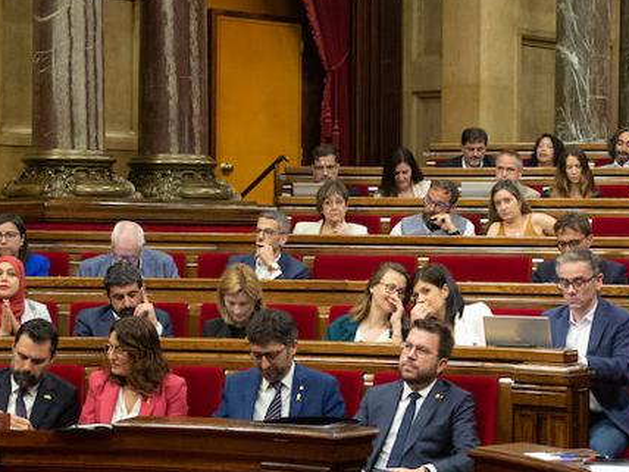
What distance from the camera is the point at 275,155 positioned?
13523 mm

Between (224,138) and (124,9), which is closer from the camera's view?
(124,9)

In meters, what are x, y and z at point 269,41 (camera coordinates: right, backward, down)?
(-0.34, -13.58, -1.47)

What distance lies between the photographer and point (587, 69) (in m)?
12.3

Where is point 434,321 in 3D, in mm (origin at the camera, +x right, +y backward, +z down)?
(335, -4950, 238)

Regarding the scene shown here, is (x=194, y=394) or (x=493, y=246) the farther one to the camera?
(x=493, y=246)

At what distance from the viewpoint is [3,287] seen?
6.60m

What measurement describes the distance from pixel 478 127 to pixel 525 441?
7785mm

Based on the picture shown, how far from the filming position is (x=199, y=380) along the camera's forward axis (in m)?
5.53

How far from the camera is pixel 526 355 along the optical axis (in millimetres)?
5096

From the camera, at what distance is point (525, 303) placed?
6424 mm

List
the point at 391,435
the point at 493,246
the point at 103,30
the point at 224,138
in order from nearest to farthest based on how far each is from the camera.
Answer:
the point at 391,435
the point at 493,246
the point at 103,30
the point at 224,138

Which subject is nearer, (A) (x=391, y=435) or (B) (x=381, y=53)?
(A) (x=391, y=435)

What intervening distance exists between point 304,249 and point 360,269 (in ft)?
1.36

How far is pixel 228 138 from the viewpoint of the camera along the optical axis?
1324 centimetres

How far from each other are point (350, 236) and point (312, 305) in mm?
1284

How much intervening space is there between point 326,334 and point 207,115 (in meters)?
6.45

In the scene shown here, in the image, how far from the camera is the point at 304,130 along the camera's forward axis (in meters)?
13.8

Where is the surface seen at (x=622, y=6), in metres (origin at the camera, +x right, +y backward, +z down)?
(2.29, -13.16, -1.71)

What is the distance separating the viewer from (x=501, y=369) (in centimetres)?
510

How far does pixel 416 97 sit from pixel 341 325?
290 inches

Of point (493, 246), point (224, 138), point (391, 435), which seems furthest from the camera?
point (224, 138)

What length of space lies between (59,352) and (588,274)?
174cm
